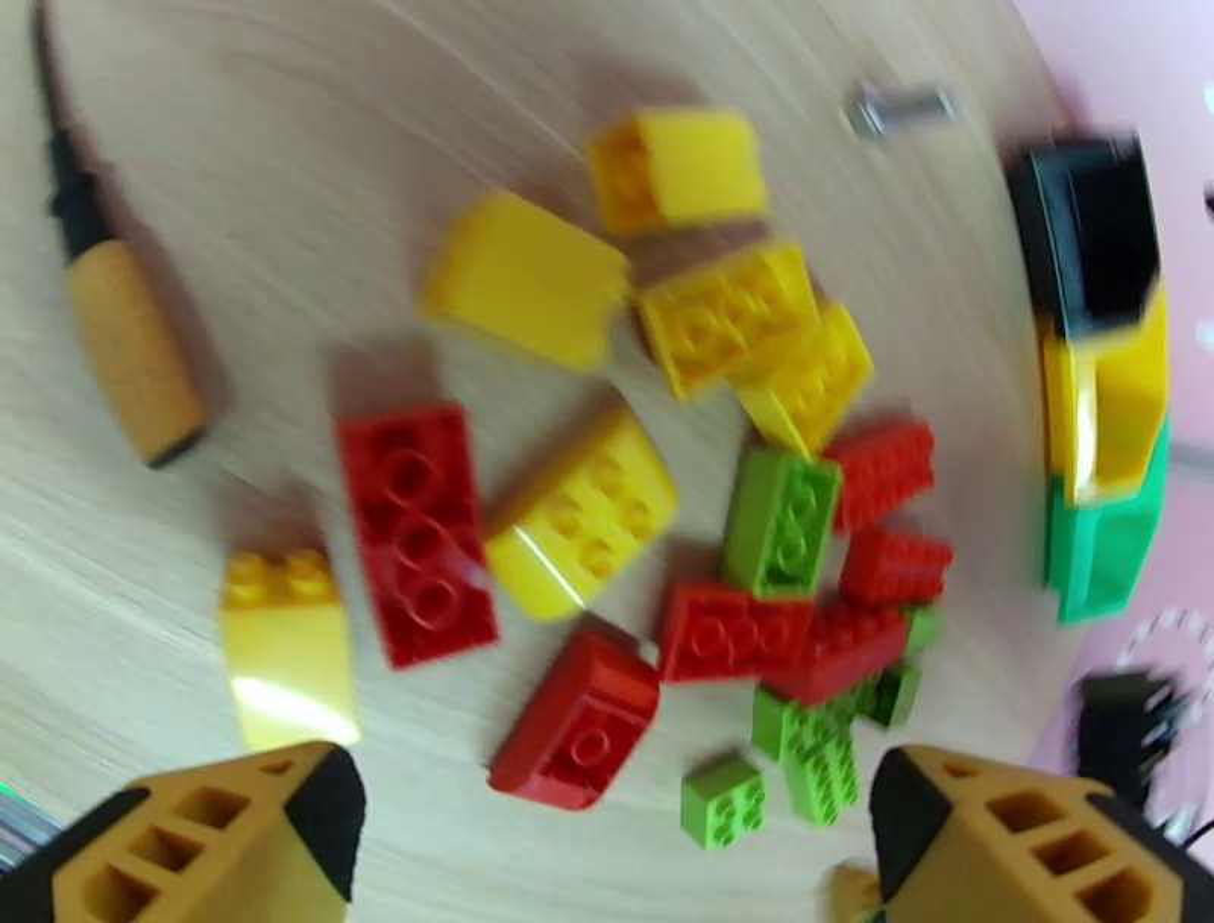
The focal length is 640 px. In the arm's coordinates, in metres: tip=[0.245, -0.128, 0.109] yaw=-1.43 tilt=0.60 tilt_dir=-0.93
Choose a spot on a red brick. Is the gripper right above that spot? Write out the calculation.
Red brick: at (418, 533)
Where the gripper would land: (456, 610)
Offset right in the image ≈ -0.007 m
Offset up in the image ≈ 0.020 m
Image right, in the arm's axes = (cos(yaw), sin(yaw)) = (cos(-1.43), sin(-1.43)) = (0.140, -0.990)
Image up, in the arm's axes = (-sin(yaw), cos(yaw)) = (0.990, 0.140)
Move = offset right · image right + offset up · image up = -0.007 · (0.140, -0.990) + 0.020 · (0.990, 0.140) = (0.019, 0.010) m
New position = tip + move = (0.245, -0.128) + (0.019, 0.010) = (0.264, -0.118) m
Length of the move = √(0.019² + 0.010²) = 0.021 m
Lined up (within 0.02 m)? 0.021 ≥ 0.02, so no
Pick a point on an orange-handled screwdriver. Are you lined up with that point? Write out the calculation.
Orange-handled screwdriver: at (129, 343)
Where the gripper would land: (456, 610)
Offset right in the image ≈ -0.077 m
Offset up in the image ≈ 0.071 m
Image right, in the arm's axes = (cos(yaw), sin(yaw)) = (cos(-1.43), sin(-1.43)) = (0.140, -0.990)
Image up, in the arm's axes = (-sin(yaw), cos(yaw)) = (0.990, 0.140)
Move = offset right · image right + offset up · image up = -0.077 · (0.140, -0.990) + 0.071 · (0.990, 0.140) = (0.060, 0.086) m
New position = tip + move = (0.245, -0.128) + (0.060, 0.086) = (0.305, -0.042) m
Length of the move = √(0.060² + 0.086²) = 0.105 m
Lined up (within 0.02 m)? 0.105 ≥ 0.02, so no
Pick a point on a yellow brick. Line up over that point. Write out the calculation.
Yellow brick: at (584, 510)
Where the gripper would land: (456, 610)
Offset right in the image ≈ 0.039 m
Offset up in the image ≈ 0.021 m
Image right, in the arm's axes = (cos(yaw), sin(yaw)) = (cos(-1.43), sin(-1.43)) = (0.140, -0.990)
Image up, in the arm's axes = (-sin(yaw), cos(yaw)) = (0.990, 0.140)
Move = offset right · image right + offset up · image up = 0.039 · (0.140, -0.990) + 0.021 · (0.990, 0.140) = (0.026, -0.036) m
New position = tip + move = (0.245, -0.128) + (0.026, -0.036) = (0.271, -0.164) m
Length of the move = √(0.026² + (-0.036)²) = 0.044 m
Lined up before moving (within 0.02 m)? 0.044 ≥ 0.02, so no
